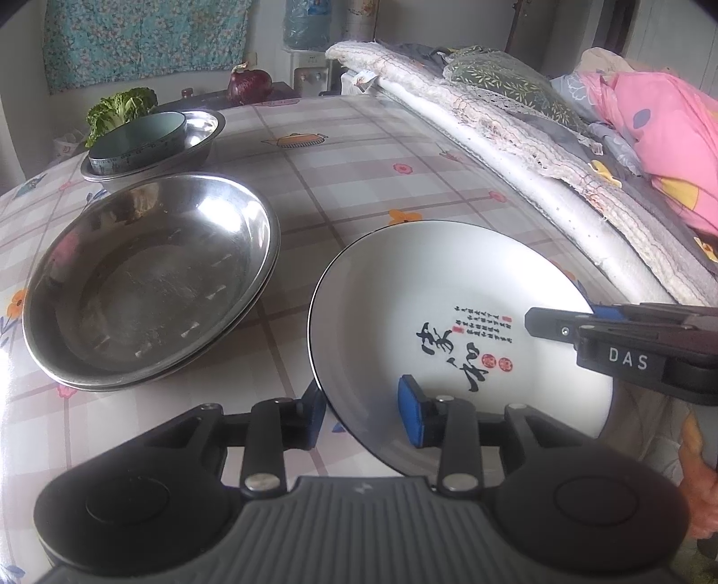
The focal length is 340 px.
Give me the range from the camera to the point at [469, 217].

29.5cm

how much further back is the point at [212, 79] compared to the point at [539, 134]

109.2cm

How far from the camera would you say the point at [191, 95] is?

144.3cm

Find which of the point at [325, 147] and the point at [512, 57] lies farther from the camera.

The point at [512, 57]

Let me know the depth of the point at [347, 361].

16.4cm

The point at [212, 79] and the point at [191, 95]: distance?

16.6cm

